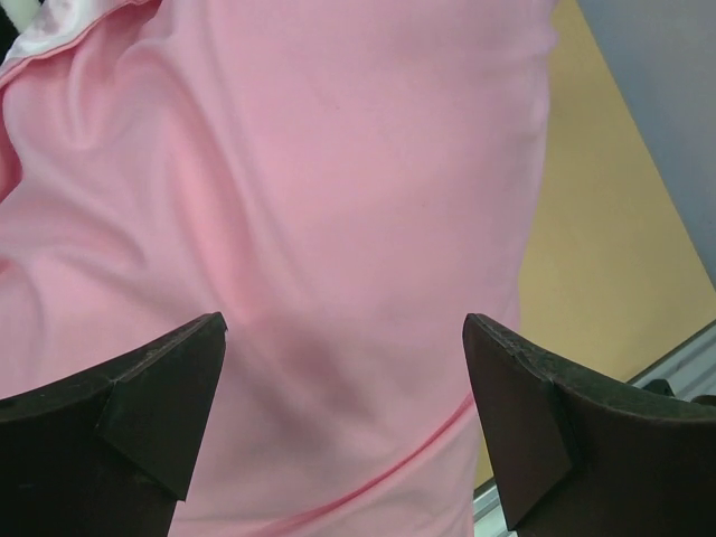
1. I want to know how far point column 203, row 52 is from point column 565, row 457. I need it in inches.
Close to 9.8 inches.
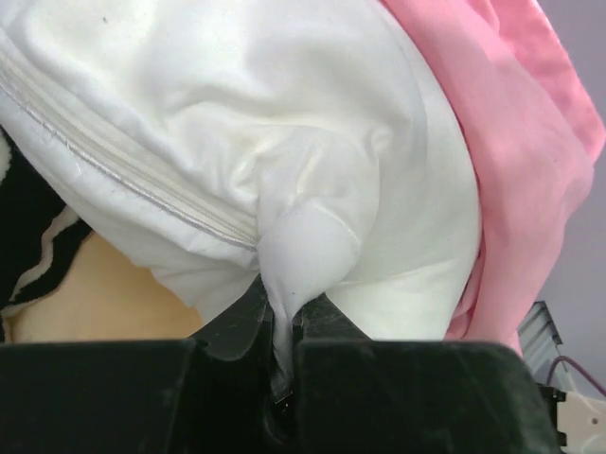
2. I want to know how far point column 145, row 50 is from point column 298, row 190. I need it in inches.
Close to 3.1 inches.
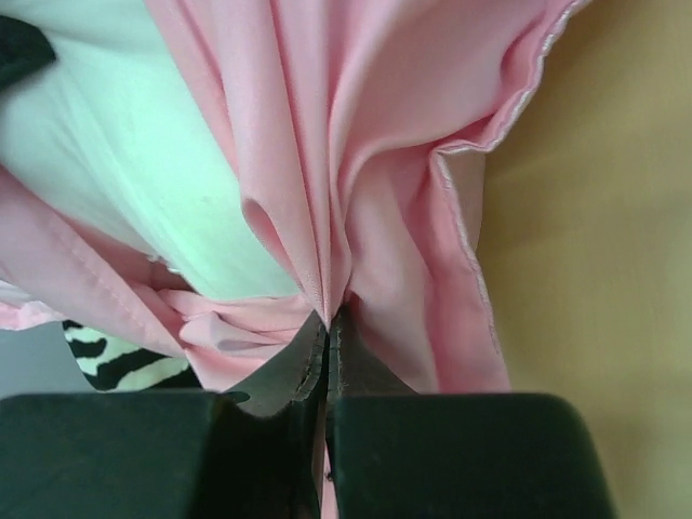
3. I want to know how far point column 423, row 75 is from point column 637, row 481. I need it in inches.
Close to 7.5 inches.
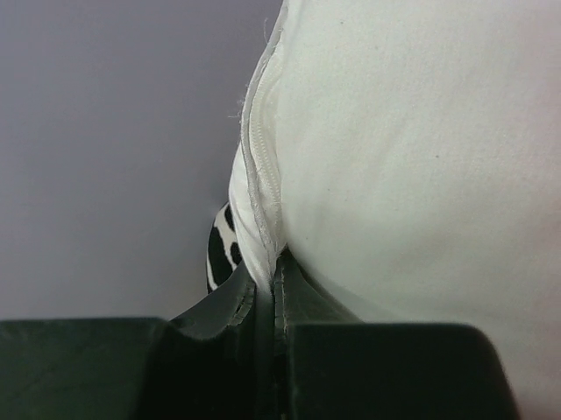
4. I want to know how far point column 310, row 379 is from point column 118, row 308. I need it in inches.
Close to 28.8 inches.
